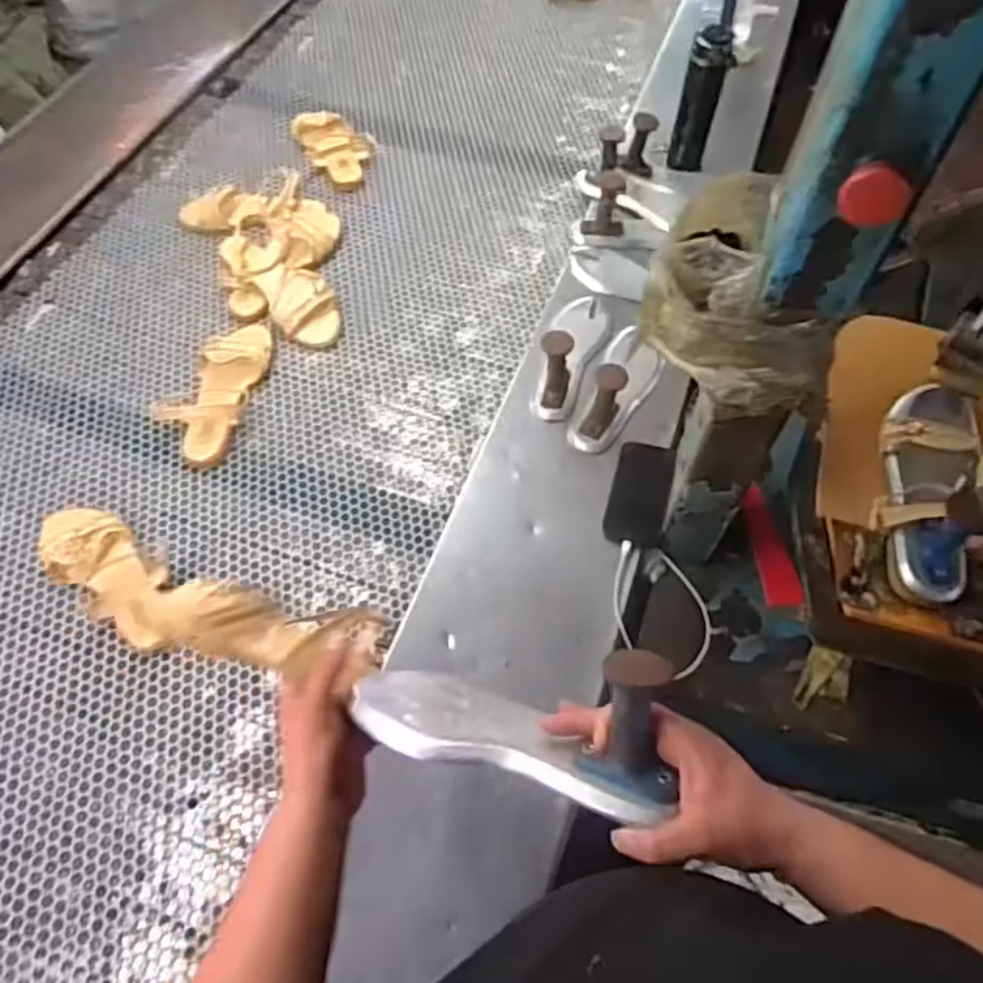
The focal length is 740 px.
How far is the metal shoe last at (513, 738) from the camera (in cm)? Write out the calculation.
Edge pixels: (353, 693), (676, 793)
Real size ≈ 24.0 cm
Apparent size = √((676 - 353)² + (793 - 693)²) = 338 px
Depth = focal length × real size / apparent size = 740 × 24.0 / 338 = 52.5 cm
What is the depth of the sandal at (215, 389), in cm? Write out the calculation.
Edge pixels: (274, 338), (181, 451)
Real size ≈ 21.4 cm
Apparent size = √((274 - 181)² + (451 - 338)²) = 146 px
Depth = focal length × real size / apparent size = 740 × 21.4 / 146 = 108.5 cm
